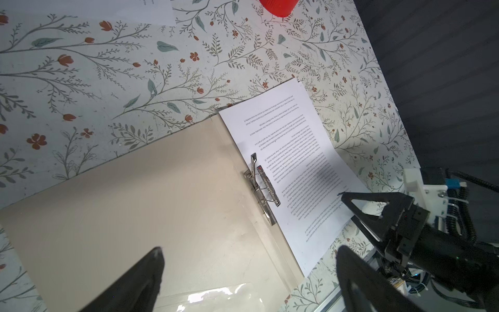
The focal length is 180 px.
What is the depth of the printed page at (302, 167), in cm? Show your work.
True size: about 31.1 cm
Edges: (263, 93), (337, 235)
Size in the image = sqrt((337 - 263)^2 + (235 - 93)^2) = 160 px
Depth = focal length * true size / size in the image = 180 * 31.1 / 160 = 35.0 cm
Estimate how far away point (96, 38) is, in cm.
25.0
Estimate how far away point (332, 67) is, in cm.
46.8
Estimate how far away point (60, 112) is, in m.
0.22
